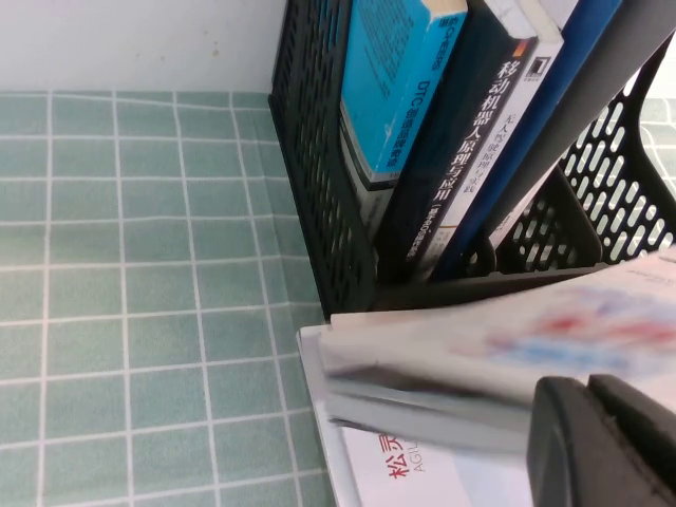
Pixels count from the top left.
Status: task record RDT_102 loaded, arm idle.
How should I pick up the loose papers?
Grip them gently near an edge and lift slowly so they don't crease or slide apart.
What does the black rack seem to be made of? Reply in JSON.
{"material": "plastic"}
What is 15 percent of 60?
15 percent of 60 is 9.
Depth reading at the holder located at (317, 160)?
About 0.494 meters.
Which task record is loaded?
RDT_102
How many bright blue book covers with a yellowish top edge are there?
Just one
